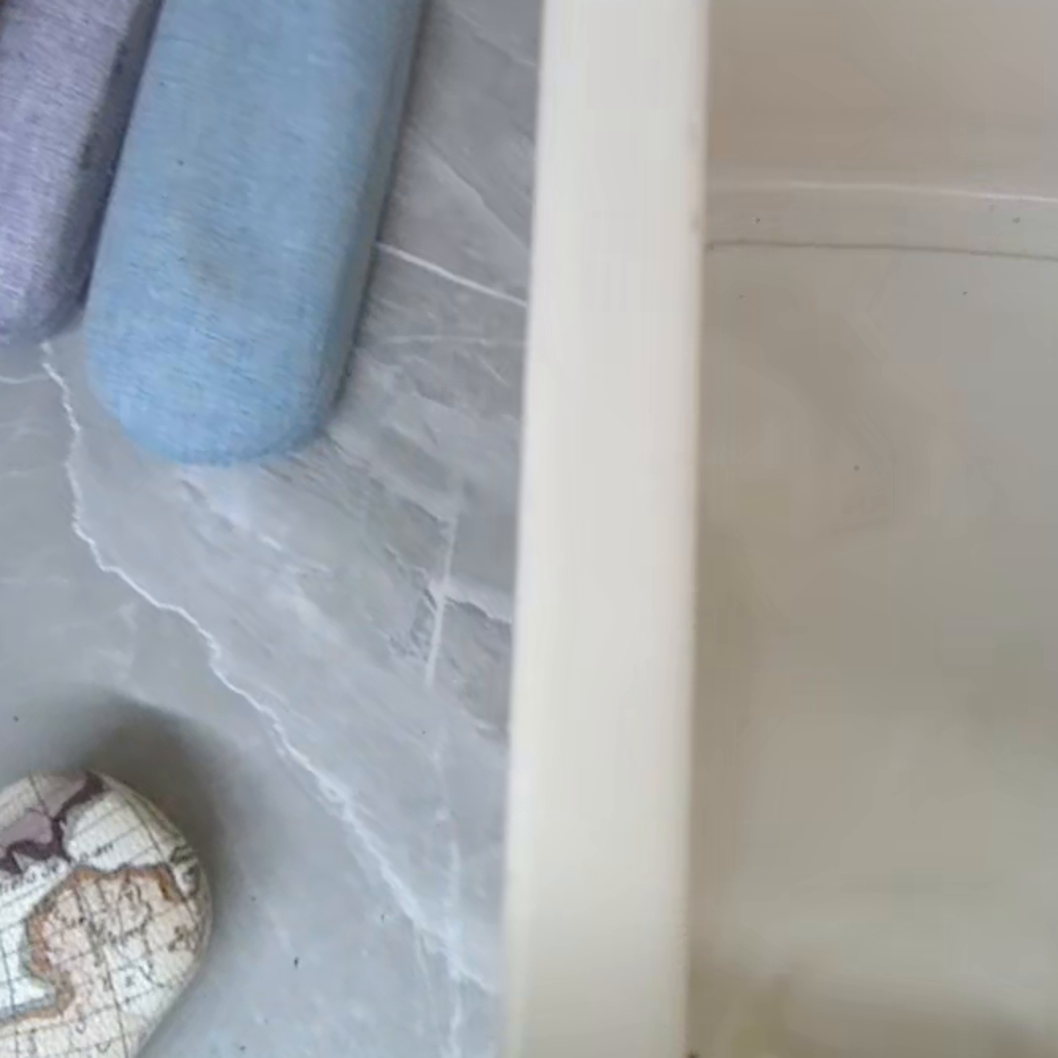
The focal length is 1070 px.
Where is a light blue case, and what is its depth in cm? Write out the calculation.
Location: (245, 207)
Edge pixels: (134, 115), (389, 176)
Span in the image = √((389 - 134)² + (176 - 115)²) = 262 px
Physical span ≈ 6.3 cm
Depth = focal length × physical span / span in the image = 1070 × 6.3 / 262 = 25.7 cm
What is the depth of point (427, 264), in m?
0.289
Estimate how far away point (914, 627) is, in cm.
25.6
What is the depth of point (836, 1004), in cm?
24.3
